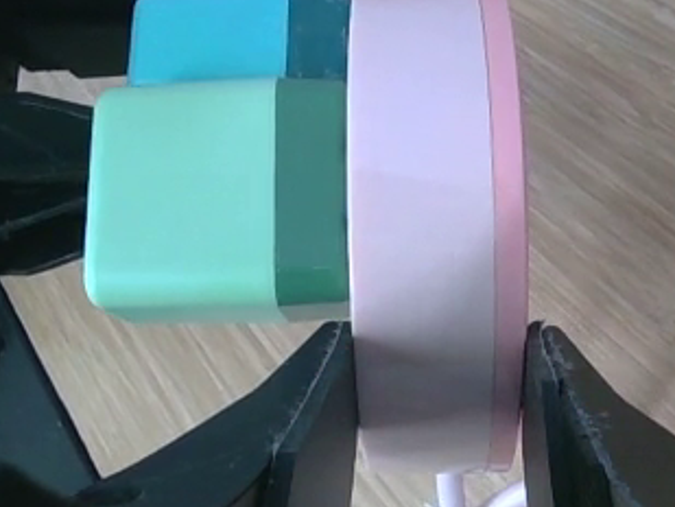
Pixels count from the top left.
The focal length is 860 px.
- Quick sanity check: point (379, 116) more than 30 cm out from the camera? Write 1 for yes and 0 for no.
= 0
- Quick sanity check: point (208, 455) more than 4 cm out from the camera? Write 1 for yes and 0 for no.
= 1
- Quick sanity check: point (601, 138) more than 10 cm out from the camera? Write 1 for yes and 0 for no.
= 1
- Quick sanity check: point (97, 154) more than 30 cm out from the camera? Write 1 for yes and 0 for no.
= 0
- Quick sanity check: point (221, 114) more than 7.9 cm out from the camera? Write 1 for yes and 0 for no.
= 1
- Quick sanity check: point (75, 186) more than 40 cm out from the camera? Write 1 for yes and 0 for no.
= 0
